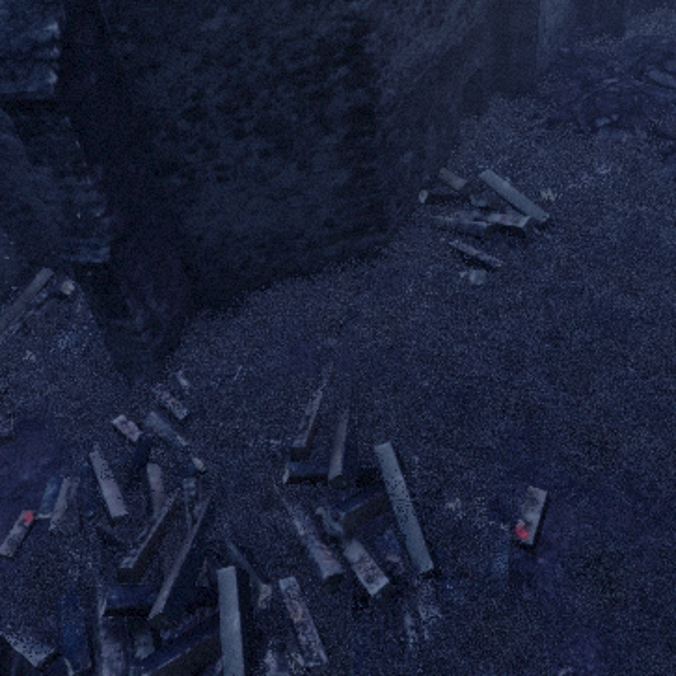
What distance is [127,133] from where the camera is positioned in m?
6.57

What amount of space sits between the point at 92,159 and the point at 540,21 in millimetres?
9698

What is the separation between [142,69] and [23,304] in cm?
459

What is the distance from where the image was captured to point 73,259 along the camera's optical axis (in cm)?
653

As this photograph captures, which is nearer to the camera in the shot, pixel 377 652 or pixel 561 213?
pixel 377 652

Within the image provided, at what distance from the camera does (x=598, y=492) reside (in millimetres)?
6264

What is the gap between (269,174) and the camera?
7621mm

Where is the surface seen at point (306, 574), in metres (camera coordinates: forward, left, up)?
(5.87, 0.30, -2.14)

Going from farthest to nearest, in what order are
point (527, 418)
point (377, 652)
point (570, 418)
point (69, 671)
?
point (527, 418), point (570, 418), point (69, 671), point (377, 652)

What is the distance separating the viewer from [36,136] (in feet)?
18.9

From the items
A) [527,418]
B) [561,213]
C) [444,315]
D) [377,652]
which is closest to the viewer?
[377,652]

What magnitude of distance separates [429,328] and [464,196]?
3004 millimetres

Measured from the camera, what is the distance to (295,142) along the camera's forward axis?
7457mm

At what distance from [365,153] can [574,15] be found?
9843mm

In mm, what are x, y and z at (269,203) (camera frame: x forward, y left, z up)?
(7905, 937, 1860)

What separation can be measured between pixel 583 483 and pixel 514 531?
922 millimetres

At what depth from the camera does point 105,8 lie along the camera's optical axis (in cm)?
577

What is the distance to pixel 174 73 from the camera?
252 inches

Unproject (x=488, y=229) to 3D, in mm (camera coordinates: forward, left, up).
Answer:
(8673, -2215, 1636)

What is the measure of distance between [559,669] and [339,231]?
5668 mm

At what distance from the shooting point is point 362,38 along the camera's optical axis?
22.6 feet

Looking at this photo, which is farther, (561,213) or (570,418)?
(561,213)

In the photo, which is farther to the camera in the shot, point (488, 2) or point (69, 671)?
point (488, 2)
